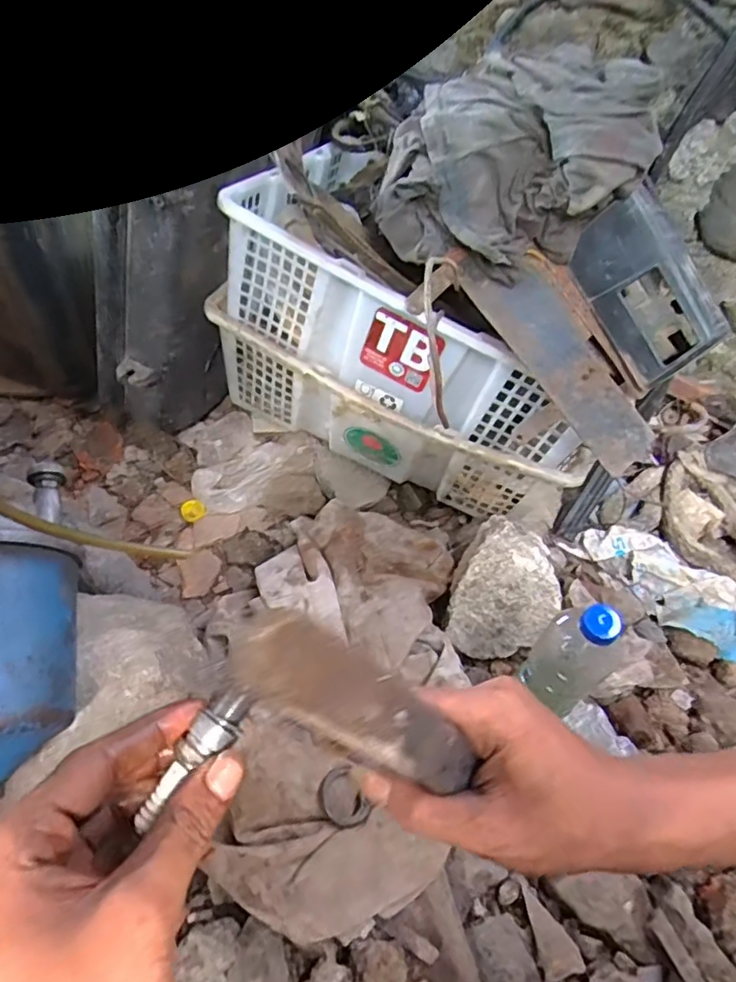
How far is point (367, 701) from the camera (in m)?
0.21
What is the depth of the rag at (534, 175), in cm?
53.5
